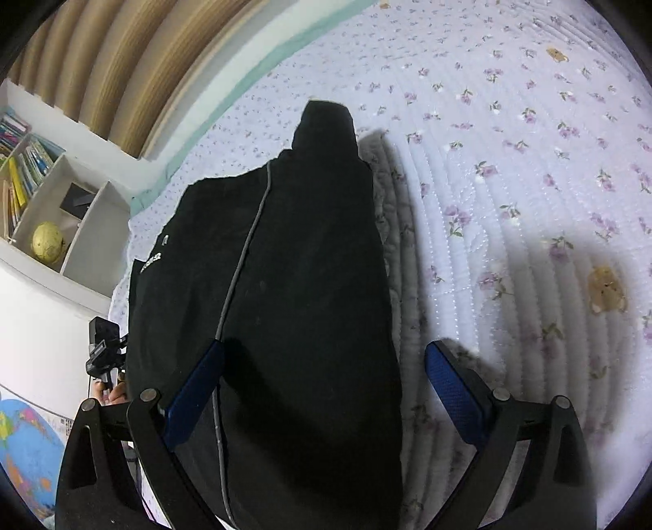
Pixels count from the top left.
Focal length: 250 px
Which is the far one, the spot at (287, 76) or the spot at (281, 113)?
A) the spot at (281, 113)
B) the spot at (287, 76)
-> B)
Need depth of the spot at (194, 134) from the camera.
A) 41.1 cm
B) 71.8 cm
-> B)
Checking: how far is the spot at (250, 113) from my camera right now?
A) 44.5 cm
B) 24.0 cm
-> A)
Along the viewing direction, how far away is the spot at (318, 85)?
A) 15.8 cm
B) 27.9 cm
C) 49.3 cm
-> B)
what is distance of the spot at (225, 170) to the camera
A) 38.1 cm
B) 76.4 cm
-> A)
